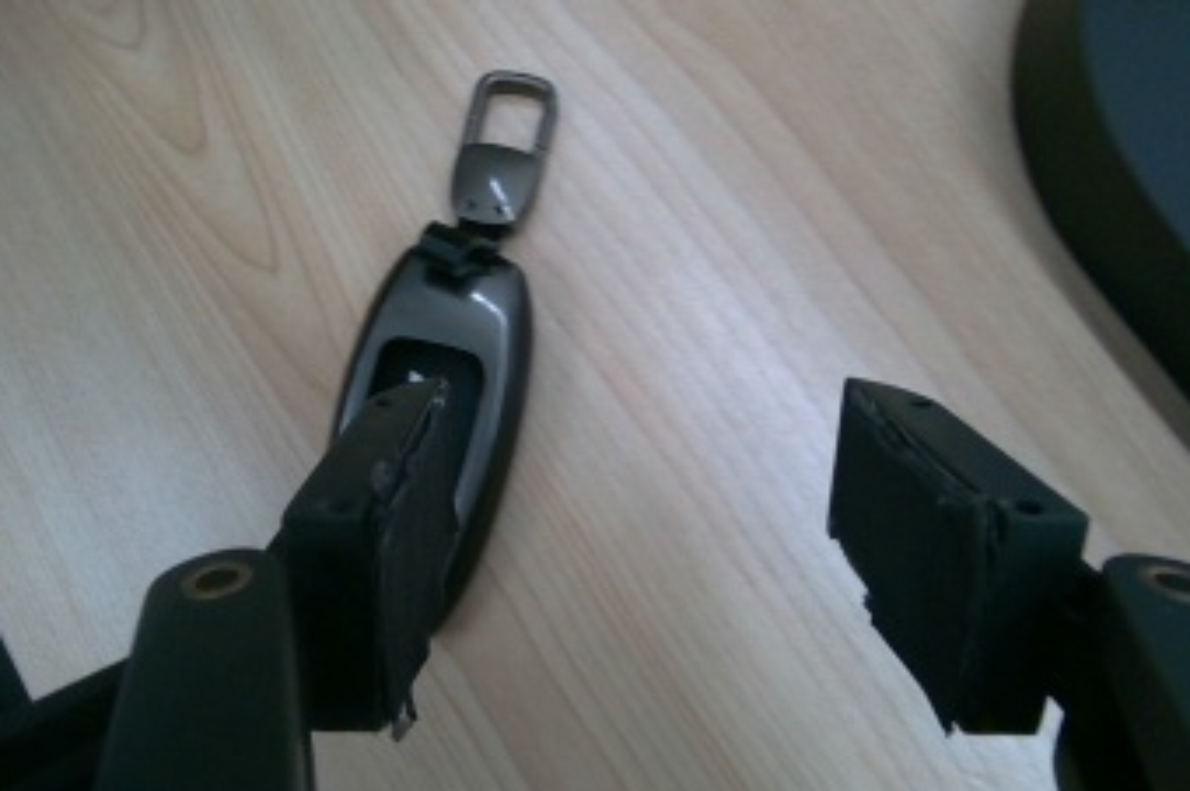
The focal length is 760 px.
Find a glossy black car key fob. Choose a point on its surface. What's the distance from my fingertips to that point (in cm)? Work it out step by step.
Where the fingertips would meet: pixel (640, 435), depth ~ 11.2 cm
Glossy black car key fob: pixel (449, 313), depth ~ 16.7 cm
Forward = object depth - fingertip depth = 16.7 - 11.2 = 5.5 cm
Right of the fingertips ~ -3.7 cm
Down from the fingertips ~ -2.4 cm
Straight-line distance = sqrt(forward**2 + right**2 + down**2) = sqrt(5.5**2 + (-3.7)**2 + (-2.4)**2) = 7.0 cm
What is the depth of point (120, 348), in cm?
19.1
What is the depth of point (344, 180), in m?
0.195
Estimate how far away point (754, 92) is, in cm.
19.4
